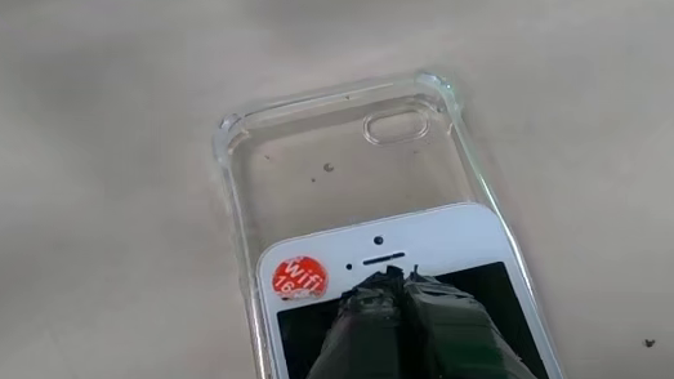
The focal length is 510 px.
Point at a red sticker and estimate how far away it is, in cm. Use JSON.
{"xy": [302, 276], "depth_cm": 10.6}
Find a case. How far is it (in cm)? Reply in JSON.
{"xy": [370, 150], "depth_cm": 12.2}
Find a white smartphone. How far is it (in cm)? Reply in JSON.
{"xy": [459, 244], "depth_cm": 10.8}
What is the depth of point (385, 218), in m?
0.11
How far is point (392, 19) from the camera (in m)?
0.13
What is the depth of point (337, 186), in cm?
12.0
